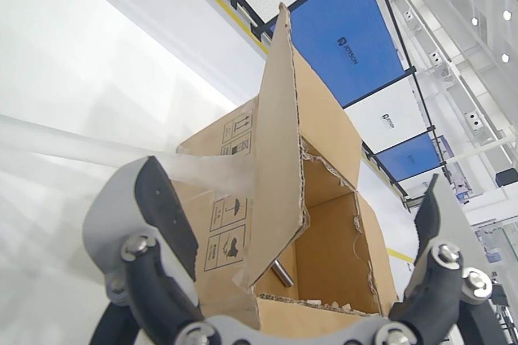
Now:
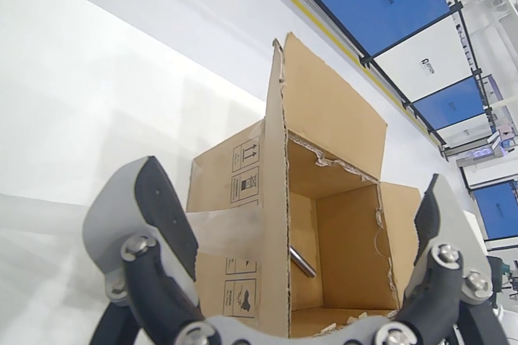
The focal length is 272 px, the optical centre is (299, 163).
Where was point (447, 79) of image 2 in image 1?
[405, 133]
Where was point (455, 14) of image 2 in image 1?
[410, 76]
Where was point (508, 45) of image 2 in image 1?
[455, 110]
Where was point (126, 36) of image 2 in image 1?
[126, 27]
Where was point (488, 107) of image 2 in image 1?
[443, 161]
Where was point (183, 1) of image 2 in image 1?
[166, 39]
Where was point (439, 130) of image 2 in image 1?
[401, 182]
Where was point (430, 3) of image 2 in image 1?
[388, 69]
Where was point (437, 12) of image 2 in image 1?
[395, 74]
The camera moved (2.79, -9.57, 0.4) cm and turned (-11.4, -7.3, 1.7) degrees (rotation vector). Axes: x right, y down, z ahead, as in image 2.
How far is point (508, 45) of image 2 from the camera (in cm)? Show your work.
Match in image 1: (455, 110)
Lens distortion: too large to triangulate
Estimated depth ≈ 570.0 cm
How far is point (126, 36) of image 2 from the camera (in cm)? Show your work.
Match in image 1: (126, 27)
Lens distortion: too large to triangulate
Estimated depth ≈ 37.9 cm
